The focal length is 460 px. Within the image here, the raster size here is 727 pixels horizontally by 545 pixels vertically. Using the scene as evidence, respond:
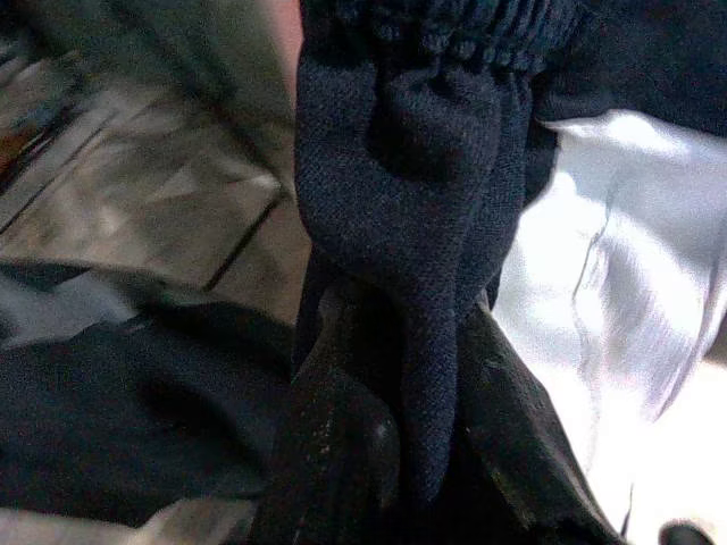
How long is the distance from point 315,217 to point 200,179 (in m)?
0.955

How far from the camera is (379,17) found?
2.45 inches

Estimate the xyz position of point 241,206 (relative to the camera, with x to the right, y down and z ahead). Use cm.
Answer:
(-24.8, -13.1, 90.9)

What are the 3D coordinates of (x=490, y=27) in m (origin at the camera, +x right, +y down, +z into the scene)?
(0.018, -0.036, 0.068)

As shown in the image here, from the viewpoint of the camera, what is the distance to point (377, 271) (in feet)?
0.206

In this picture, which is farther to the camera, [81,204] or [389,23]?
[81,204]

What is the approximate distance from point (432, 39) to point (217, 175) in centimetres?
94.6

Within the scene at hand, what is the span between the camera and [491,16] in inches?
2.51

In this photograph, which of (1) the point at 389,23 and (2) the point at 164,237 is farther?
(2) the point at 164,237

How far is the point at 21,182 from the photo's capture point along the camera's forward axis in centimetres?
103.9

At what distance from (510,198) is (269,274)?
816 mm

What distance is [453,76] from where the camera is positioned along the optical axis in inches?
2.58

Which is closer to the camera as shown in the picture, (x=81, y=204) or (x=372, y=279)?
(x=372, y=279)

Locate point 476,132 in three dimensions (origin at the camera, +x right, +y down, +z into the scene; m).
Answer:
(0.015, -0.019, 0.063)

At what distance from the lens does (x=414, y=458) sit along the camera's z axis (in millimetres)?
58

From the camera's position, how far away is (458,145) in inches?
2.45

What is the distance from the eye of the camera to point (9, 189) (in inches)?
40.87

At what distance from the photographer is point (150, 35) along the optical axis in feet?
2.710

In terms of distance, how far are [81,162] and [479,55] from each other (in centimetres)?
117.9

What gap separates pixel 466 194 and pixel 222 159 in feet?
3.176

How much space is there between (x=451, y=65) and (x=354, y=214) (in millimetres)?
26
